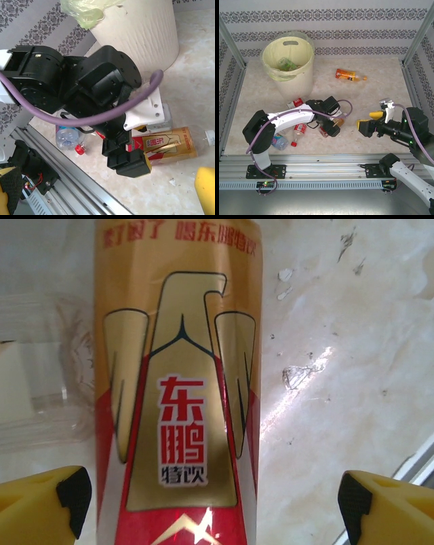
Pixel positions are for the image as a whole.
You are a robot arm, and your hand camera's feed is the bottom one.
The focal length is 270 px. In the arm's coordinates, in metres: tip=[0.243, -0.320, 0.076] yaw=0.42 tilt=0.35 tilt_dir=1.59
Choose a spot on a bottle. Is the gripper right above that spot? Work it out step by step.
Bottle: pixel (177, 389)
Where the gripper would land: (214, 481)
Error right in the image ~ -0.012 m
Error up in the image ~ 0.034 m
Image right, in the arm's axes = (cos(yaw), sin(yaw)) = (cos(0.42), sin(0.42)) = (0.913, 0.408)
Image up, in the arm's axes = (-sin(yaw), cos(yaw)) = (-0.408, 0.913)
Move = error right * image right + error up * image up = -0.012 * (0.913, 0.408) + 0.034 * (-0.408, 0.913) = (-0.025, 0.026) m
Target = tip + move = (0.243, -0.320) + (-0.025, 0.026) = (0.218, -0.294) m
Length of the move = sqrt((-0.025)**2 + 0.026**2) = 0.036 m
Lined up (within 0.02 m)? 0.036 >= 0.02, so no
